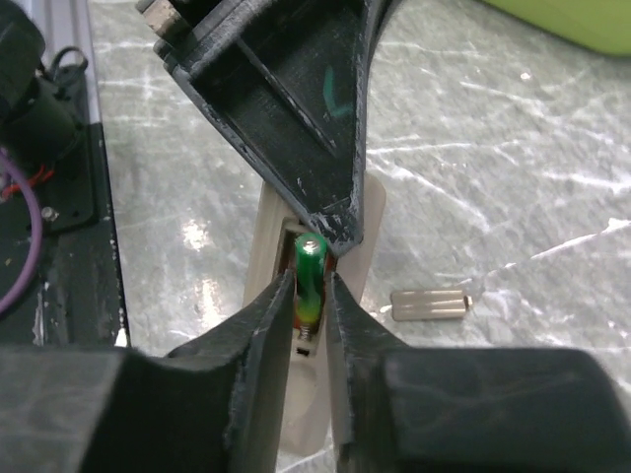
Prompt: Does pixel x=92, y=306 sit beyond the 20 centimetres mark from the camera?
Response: Yes.

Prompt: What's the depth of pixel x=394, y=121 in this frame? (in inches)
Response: About 15.1 inches.

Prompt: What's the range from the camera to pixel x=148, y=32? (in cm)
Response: About 44.9 centimetres.

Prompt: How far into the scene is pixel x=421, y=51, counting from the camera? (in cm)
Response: About 42.2 centimetres.

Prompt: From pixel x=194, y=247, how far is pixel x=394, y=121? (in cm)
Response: About 22.6 centimetres.

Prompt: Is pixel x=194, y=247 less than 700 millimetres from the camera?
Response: Yes.

